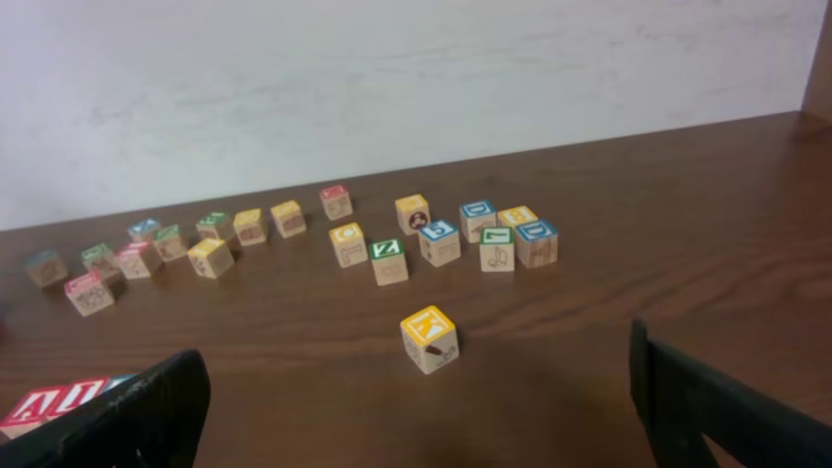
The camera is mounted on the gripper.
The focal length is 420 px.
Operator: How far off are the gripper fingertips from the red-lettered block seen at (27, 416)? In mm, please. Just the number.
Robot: 333
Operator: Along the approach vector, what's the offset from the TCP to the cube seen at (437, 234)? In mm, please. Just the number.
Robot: 292
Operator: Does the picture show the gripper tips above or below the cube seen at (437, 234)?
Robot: below
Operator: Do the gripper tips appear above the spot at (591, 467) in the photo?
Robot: yes
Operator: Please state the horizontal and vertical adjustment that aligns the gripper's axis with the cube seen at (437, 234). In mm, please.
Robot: 22 right; 98 down
